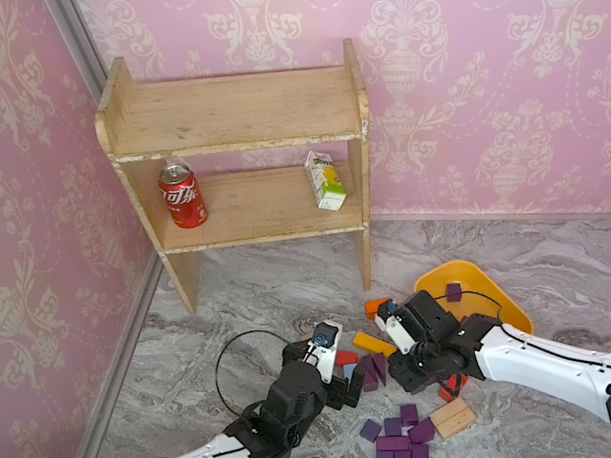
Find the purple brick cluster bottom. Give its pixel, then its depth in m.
(402, 447), 0.856 m
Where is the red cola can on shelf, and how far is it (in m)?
(178, 189), 0.840 m
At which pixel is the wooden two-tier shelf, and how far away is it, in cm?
(246, 206), 95.9 cm
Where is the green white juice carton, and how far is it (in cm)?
(325, 179), 92.4 cm
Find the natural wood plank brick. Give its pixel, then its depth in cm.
(450, 420), 88.3 cm
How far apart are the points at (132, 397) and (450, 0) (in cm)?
94.7
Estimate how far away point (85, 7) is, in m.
0.866
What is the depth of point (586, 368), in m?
0.519
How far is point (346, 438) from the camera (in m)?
0.880
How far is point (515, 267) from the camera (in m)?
1.137
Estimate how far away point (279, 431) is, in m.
0.648
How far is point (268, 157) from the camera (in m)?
1.117
